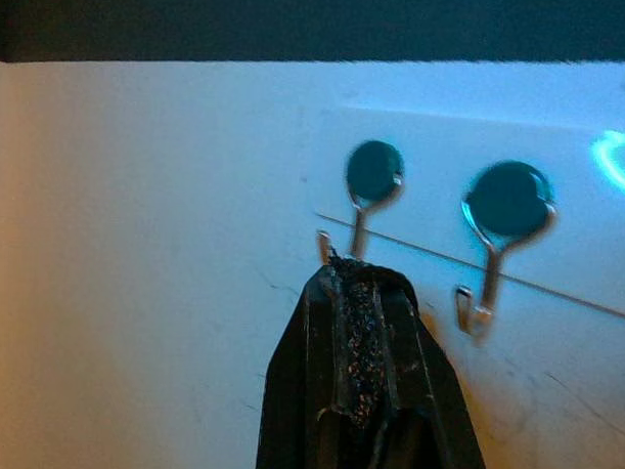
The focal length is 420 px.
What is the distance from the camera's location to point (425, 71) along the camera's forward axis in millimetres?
131

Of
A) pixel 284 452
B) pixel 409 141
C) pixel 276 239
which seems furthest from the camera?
pixel 276 239

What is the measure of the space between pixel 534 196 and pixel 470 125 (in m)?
0.027

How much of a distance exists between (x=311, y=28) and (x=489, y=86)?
79 mm

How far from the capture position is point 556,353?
4.21 inches

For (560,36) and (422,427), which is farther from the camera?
(560,36)

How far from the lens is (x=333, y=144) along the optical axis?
154 millimetres

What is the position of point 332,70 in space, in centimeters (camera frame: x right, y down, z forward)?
(0.8, -6.2, 15.5)

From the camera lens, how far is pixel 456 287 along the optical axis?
12.2cm

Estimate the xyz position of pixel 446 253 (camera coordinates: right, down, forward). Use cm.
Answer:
(4.0, 0.6, 12.4)

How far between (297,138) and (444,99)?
61 mm

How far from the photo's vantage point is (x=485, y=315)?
117 mm

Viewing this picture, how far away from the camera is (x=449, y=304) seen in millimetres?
123

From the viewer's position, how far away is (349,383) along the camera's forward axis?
7.1 centimetres

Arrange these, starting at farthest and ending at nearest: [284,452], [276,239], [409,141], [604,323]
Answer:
1. [276,239]
2. [409,141]
3. [604,323]
4. [284,452]

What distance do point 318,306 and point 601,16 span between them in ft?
0.326

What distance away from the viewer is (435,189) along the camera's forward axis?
0.127 meters

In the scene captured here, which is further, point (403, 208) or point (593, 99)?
point (403, 208)

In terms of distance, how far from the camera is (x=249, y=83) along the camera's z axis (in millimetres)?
189

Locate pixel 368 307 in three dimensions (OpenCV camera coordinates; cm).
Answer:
(1.1, 1.5, 8.5)

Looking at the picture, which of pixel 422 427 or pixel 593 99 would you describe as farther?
pixel 593 99

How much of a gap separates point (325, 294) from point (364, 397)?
24 mm

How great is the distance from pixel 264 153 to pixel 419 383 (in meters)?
0.132
